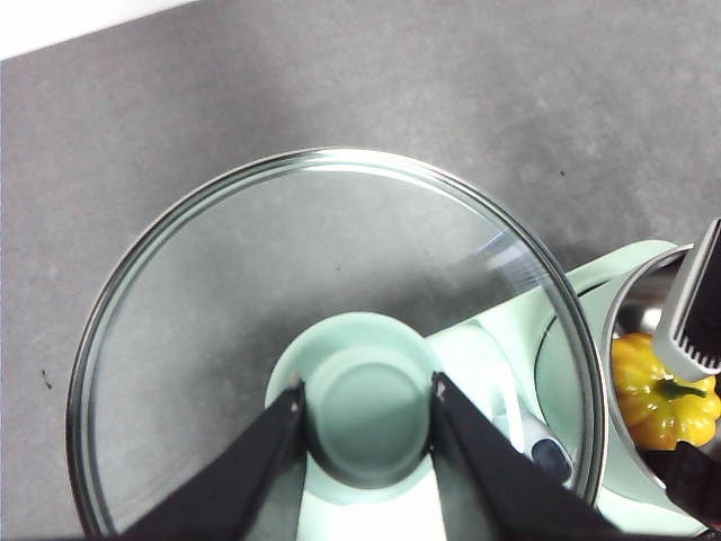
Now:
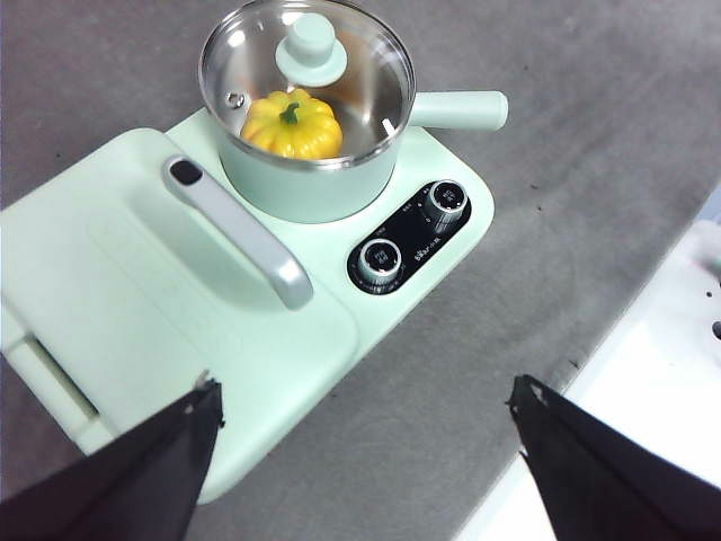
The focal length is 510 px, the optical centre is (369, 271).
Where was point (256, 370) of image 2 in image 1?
out of view
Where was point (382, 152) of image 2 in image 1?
out of view
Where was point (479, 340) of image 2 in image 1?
out of view
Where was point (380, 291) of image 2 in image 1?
out of view
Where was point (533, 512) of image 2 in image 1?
out of view
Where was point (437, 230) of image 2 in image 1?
out of view
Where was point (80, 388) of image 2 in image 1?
out of view
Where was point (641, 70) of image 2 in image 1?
out of view
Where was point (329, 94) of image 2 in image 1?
out of view
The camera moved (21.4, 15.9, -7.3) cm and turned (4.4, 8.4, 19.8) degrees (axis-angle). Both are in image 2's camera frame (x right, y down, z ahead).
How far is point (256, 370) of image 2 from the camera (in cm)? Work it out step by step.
Same point in image 1: out of view, so can't triangulate
Depth by eye ≈ 34.7 cm
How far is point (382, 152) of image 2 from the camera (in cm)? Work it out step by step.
Same point in image 1: out of view, so can't triangulate
Depth by eye ≈ 36.7 cm
